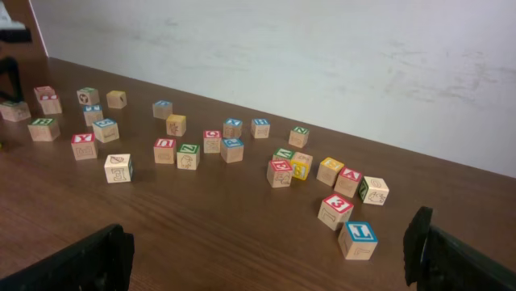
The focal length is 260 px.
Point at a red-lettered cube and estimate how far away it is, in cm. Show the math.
Location: (280, 170)
Endpoints: (279, 160), (279, 187)
Apparent size = 187 - 160 = 27 px
Real size ~ 4.1 cm
Depth = focal length * real size / apparent size = 260 * 4.1 / 27 = 39.5 cm
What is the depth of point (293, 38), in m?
0.567
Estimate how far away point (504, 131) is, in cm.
49.0
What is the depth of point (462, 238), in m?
0.350
